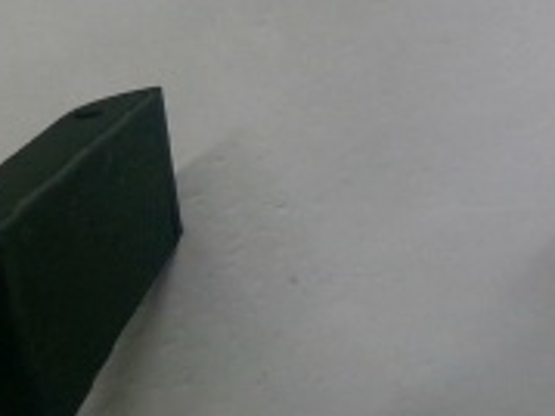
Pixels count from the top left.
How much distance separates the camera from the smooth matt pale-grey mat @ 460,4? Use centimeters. 11.2 cm
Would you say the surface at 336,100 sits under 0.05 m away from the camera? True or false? false
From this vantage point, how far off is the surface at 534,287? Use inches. 3.7 in
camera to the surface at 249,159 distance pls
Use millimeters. 108 mm
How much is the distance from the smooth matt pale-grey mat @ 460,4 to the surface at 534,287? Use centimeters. 5.1 cm
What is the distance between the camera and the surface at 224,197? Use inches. 4.2 in
